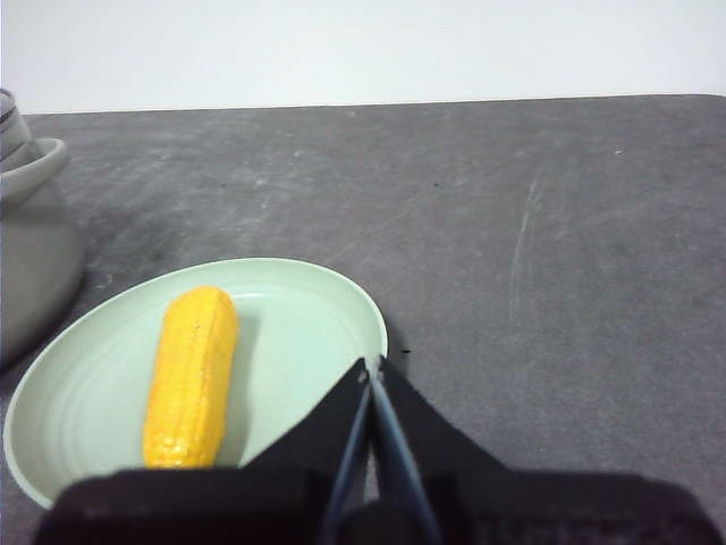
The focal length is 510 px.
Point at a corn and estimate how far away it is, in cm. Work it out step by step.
Location: (187, 396)
Endpoints: (154, 373), (229, 383)
Size in the image = √((229 - 154)² + (383 - 373)²) = 76 px
True size ≈ 3.7 cm
Depth = focal length · true size / size in the image = 510 · 3.7 / 76 = 24.8 cm
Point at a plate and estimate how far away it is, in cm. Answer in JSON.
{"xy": [309, 323], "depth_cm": 33.2}
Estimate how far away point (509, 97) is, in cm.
73.2
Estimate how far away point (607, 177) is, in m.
0.49
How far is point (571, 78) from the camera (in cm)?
70.5
